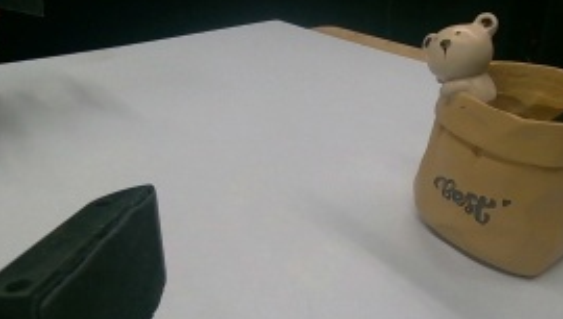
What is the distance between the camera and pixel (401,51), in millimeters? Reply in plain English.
In this image, the depth of pixel (401,51) is roughly 597 millimeters.
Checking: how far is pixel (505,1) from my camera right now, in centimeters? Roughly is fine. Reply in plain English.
The z-distance from the camera to pixel (505,1) is 141 centimeters.
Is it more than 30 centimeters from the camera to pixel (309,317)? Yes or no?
No
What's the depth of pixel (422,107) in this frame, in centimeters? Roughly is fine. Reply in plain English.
Pixel (422,107) lies at roughly 38 centimeters from the camera.
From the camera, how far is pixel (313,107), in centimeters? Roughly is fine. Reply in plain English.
Pixel (313,107) lies at roughly 39 centimeters from the camera.
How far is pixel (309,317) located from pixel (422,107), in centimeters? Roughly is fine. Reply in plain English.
The estimated distance from pixel (422,107) to pixel (309,317) is 25 centimeters.
